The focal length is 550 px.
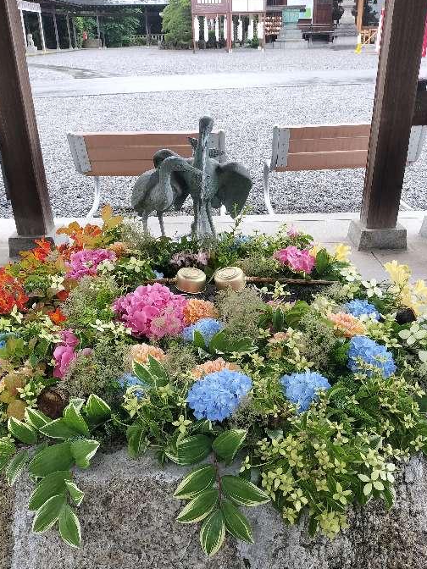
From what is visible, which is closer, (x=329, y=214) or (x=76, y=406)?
(x=76, y=406)

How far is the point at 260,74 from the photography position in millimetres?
15752

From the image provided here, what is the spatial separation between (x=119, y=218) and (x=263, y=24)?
24.9m

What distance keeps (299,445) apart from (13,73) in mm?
3212

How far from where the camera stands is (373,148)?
3889mm

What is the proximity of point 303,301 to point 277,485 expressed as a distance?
778 mm

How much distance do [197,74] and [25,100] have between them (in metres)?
13.5

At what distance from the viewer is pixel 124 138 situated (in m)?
4.60

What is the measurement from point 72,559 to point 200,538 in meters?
0.32

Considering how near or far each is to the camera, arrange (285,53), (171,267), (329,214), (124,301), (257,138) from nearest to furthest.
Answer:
(124,301)
(171,267)
(329,214)
(257,138)
(285,53)

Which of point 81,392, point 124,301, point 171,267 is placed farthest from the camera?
point 171,267

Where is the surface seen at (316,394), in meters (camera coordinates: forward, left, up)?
(1.50, -0.28, -0.30)

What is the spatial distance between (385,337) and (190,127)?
25.4 ft

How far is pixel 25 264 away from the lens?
2206 mm

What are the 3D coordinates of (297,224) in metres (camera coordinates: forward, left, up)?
(4.49, -0.68, 0.48)

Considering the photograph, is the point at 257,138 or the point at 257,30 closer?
the point at 257,138

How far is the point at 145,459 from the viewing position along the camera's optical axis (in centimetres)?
143

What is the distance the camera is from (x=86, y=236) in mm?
2437

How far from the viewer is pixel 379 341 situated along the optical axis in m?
1.78

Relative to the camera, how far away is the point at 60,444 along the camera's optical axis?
1.41 meters

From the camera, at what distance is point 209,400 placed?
144 centimetres

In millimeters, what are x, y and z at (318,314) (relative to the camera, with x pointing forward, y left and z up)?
(1839, -350, -101)

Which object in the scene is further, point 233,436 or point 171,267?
point 171,267
